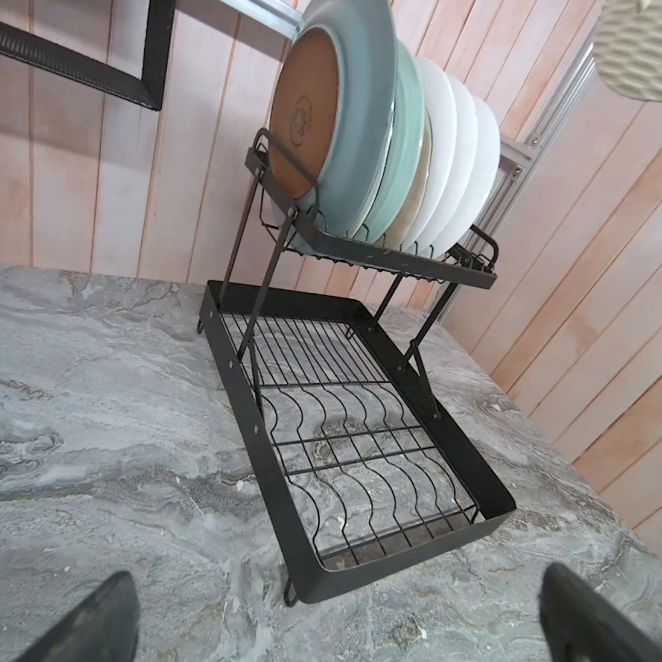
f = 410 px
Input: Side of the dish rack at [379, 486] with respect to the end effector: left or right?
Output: right
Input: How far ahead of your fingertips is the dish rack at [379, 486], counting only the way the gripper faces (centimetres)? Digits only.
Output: 32.4
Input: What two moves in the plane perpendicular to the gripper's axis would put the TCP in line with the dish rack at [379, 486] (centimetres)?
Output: right: 5.7 / down: 27.2
